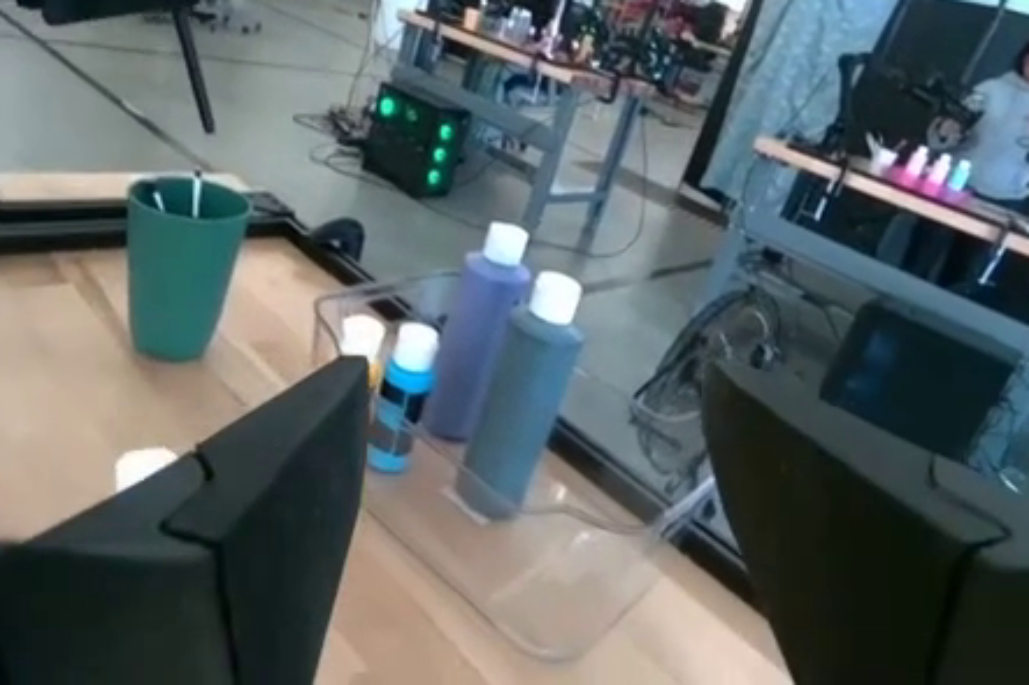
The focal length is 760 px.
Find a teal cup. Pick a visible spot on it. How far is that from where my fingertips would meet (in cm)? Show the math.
Where the fingertips would meet: at (548, 389), depth ≈ 10.9 cm
Teal cup: at (182, 240), depth ≈ 51.9 cm
Forward = object depth − fingertip depth = 51.9 − 10.9 = 41.0 cm
Right of the fingertips ≈ -21.2 cm
Down from the fingertips ≈ -3.2 cm
Distance = √(forward² + right² + down²) = √(41.0² + (-21.2)² + (-3.2)²) = 46.3 cm
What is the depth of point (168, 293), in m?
0.538
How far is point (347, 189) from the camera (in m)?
3.665
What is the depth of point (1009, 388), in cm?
244.7
